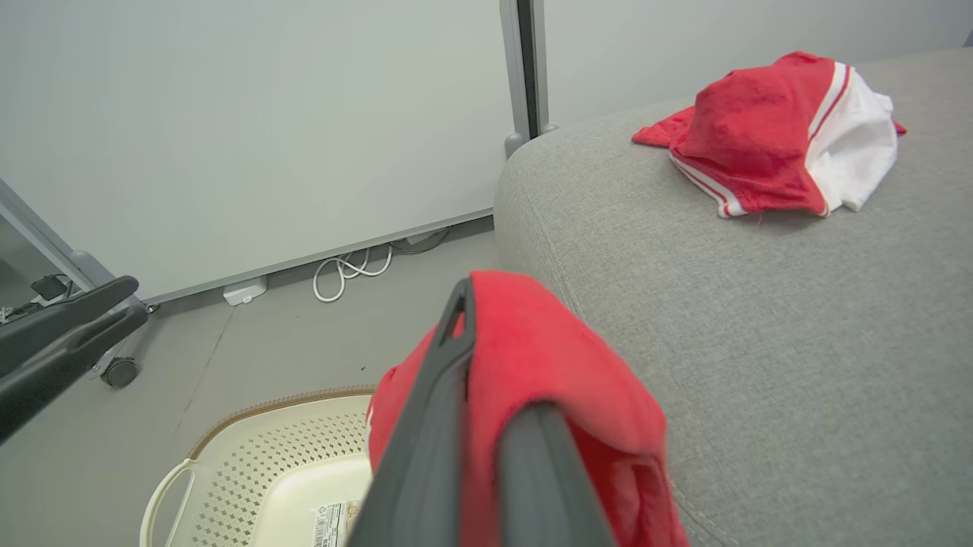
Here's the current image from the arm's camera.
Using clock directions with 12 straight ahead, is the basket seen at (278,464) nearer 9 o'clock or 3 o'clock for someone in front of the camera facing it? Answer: 3 o'clock
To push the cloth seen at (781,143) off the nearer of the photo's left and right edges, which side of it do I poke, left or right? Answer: Left
